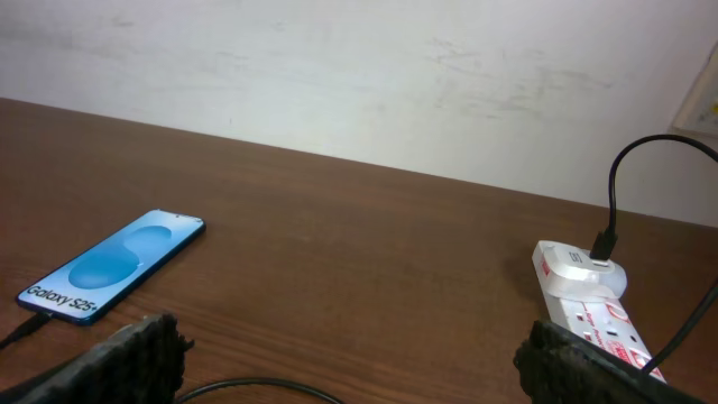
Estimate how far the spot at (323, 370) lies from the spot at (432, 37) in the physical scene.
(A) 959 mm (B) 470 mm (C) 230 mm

(B)

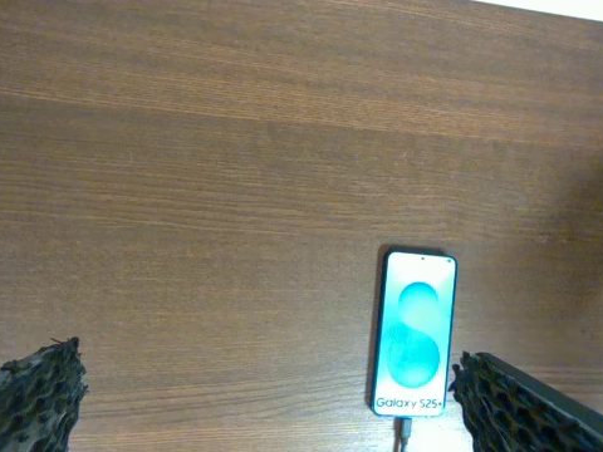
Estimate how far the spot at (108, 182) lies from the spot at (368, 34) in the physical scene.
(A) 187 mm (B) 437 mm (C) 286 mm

(C)

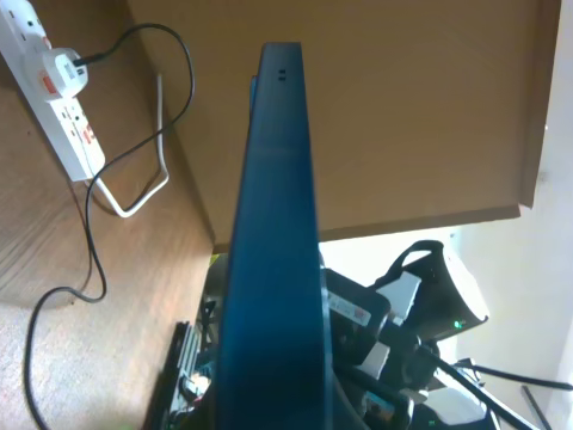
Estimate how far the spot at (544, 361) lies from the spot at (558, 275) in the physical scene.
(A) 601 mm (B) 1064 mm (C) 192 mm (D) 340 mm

(B)

